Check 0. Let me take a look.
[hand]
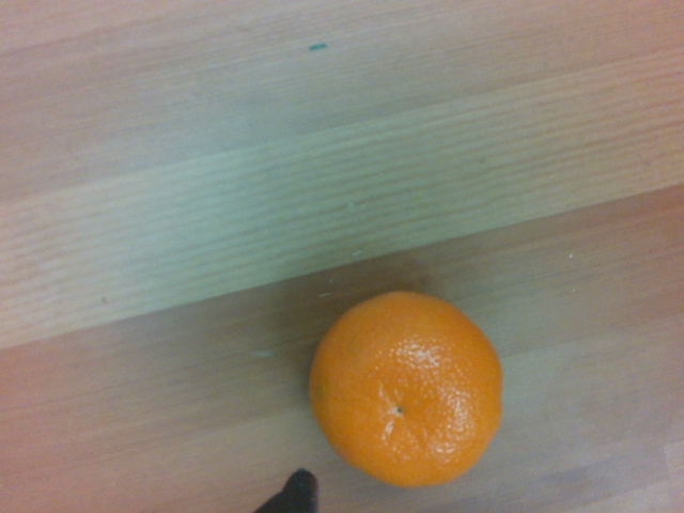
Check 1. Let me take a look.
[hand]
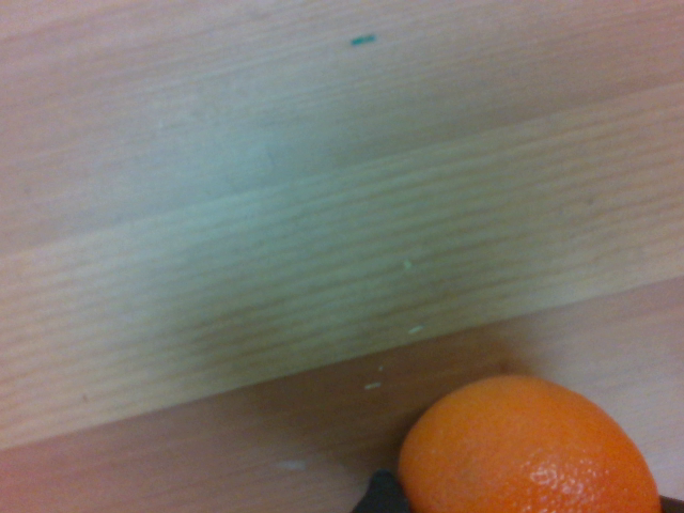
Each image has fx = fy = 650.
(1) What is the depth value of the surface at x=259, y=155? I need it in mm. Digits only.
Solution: 129
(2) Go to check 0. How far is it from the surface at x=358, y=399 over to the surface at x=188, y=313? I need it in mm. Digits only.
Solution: 61
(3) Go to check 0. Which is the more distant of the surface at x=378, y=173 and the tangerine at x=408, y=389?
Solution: surface at x=378, y=173
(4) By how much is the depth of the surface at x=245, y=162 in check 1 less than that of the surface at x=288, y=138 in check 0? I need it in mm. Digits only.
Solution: 60
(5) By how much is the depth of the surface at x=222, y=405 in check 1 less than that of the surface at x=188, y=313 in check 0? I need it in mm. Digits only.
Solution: 52
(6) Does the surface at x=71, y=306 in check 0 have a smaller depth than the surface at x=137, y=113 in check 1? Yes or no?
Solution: no
